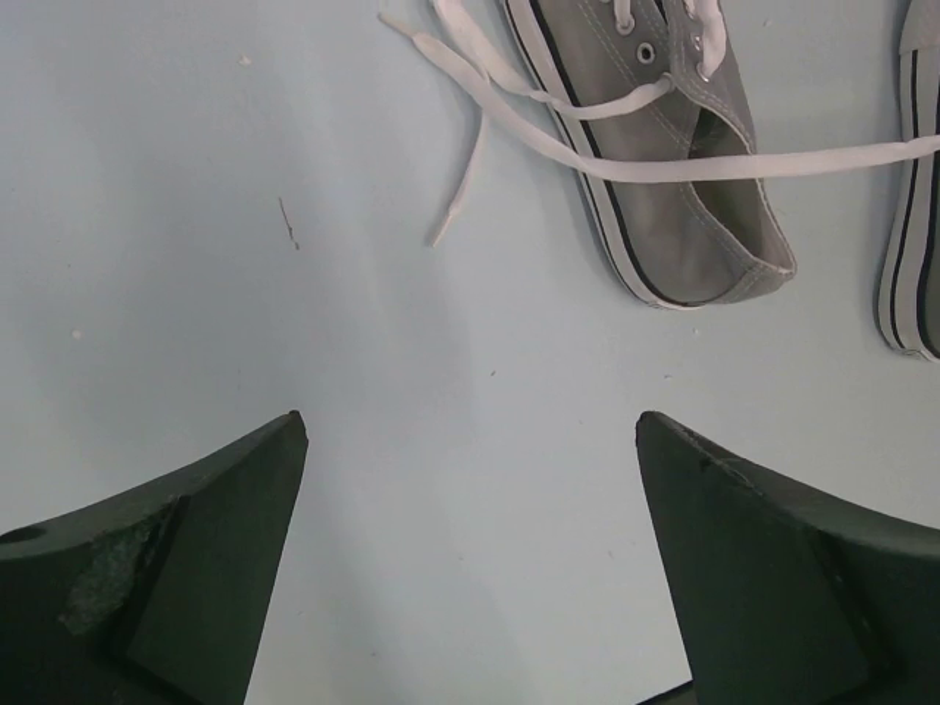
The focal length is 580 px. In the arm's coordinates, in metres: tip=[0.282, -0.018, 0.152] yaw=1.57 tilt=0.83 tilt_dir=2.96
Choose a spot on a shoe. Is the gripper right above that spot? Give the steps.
Shoe: pixel (908, 319)
Where the gripper would land: (419, 375)
Error right in the image: about 0.281 m
Error up in the image: about 0.025 m
Image right, in the arm's axes = (cos(yaw), sin(yaw)) = (cos(1.57), sin(1.57)) = (0.001, 1.000)
Image up, in the arm's axes = (-sin(yaw), cos(yaw)) = (-1.000, 0.001)
Move = error right * image right + error up * image up = 0.281 * (0.001, 1.000) + 0.025 * (-1.000, 0.001) = (-0.025, 0.281) m
Target = tip + move = (0.282, -0.018) + (-0.025, 0.281) = (0.257, 0.263) m
Length of the move = sqrt((-0.025)^2 + 0.281^2) = 0.282 m
Lined up (within 0.02 m)? 0.282 >= 0.02, so no
